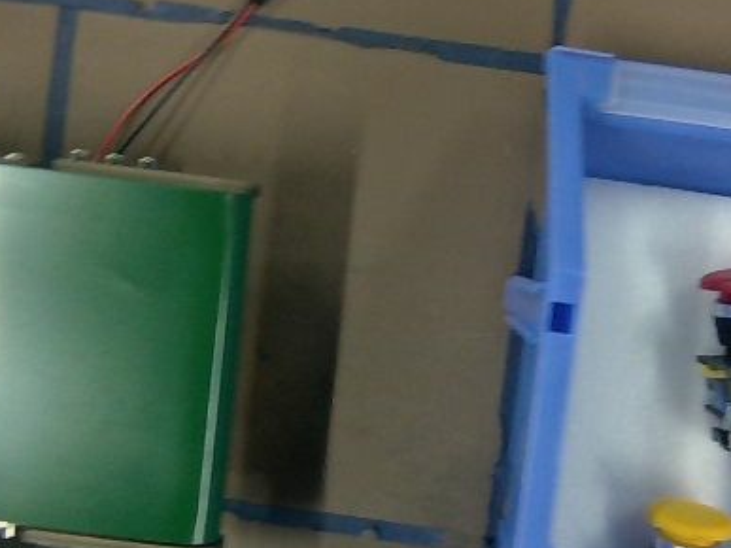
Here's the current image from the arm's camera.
Q: How much depth separates the point at [84, 265] from the point at [189, 114]? Tell me briefly.
A: Roughly 3.1 inches farther from the camera.
Q: Checking: how far is the point at [480, 212] from my camera right now? Answer in a sentence.
A: Its depth is about 17.9 inches.
Q: Work out how far the point at [405, 76] is from the point at [480, 212]. Tell me briefly.
A: Best guess: 3.2 inches.
Q: Estimate the camera's range to the point at [238, 33]. Answer in a sentence.
A: It's about 18.1 inches away.
